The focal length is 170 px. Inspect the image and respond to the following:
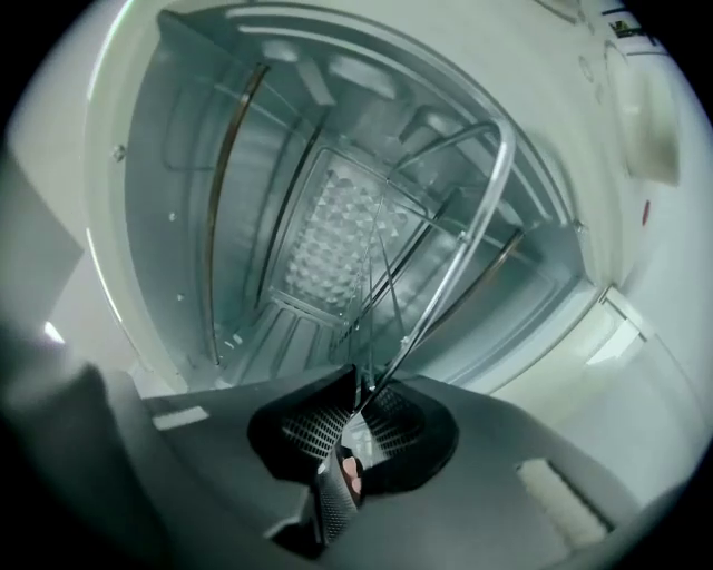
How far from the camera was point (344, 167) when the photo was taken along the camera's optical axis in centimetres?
22.0

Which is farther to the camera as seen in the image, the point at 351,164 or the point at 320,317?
the point at 320,317

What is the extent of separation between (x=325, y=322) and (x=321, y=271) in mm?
115

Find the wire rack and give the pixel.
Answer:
[468, 223]

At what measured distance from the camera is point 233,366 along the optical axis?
0.629ft

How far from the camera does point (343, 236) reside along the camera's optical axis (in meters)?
0.275

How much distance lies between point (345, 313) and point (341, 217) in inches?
7.78

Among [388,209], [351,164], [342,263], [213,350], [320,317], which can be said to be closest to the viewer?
[213,350]

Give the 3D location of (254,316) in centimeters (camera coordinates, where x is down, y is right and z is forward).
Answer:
(6.1, -18.8, 27.2)

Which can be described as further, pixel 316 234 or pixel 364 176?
pixel 316 234

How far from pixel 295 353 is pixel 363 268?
0.191 m

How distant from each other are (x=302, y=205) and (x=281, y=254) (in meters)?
0.100

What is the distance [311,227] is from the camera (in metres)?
0.267

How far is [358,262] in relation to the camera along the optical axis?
0.980 ft

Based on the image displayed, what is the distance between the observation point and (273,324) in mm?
283

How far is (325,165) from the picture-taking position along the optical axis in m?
0.217

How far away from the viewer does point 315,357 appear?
27.8cm

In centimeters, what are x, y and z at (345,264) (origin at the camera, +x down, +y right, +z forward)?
(-3.4, -2.3, 30.1)
